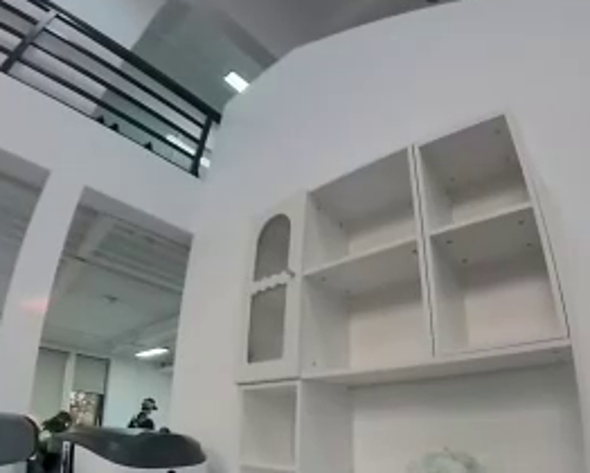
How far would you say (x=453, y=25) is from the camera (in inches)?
59.69

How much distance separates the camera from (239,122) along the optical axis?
2707 mm

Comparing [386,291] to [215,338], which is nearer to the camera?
[386,291]

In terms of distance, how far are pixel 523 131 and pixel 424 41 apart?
2.886 ft

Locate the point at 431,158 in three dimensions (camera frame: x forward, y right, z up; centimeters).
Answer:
(97.8, 39.3, 24.5)

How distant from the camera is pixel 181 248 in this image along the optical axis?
2.89 meters

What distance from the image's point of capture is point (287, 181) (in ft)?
6.03

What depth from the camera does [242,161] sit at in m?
2.35

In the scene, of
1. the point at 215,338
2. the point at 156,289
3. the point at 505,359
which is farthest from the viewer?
the point at 156,289

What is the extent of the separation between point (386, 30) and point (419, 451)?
7.064 feet

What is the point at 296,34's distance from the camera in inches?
160.05

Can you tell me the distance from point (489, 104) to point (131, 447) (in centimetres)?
182.5

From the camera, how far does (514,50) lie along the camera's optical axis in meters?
1.19

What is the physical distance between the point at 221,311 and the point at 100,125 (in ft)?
4.96

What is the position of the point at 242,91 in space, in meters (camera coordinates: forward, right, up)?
(3.069, -0.483, 1.270)

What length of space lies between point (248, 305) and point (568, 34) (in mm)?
1615

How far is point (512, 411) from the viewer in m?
0.67

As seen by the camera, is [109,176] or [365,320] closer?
[365,320]

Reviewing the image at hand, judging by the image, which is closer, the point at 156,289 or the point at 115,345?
the point at 156,289

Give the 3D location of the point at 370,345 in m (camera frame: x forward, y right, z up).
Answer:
(1.059, 0.241, -0.355)

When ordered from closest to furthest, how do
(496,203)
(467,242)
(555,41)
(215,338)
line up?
1. (467,242)
2. (496,203)
3. (555,41)
4. (215,338)

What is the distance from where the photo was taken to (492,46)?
1283 mm

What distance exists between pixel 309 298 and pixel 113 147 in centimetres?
189.6
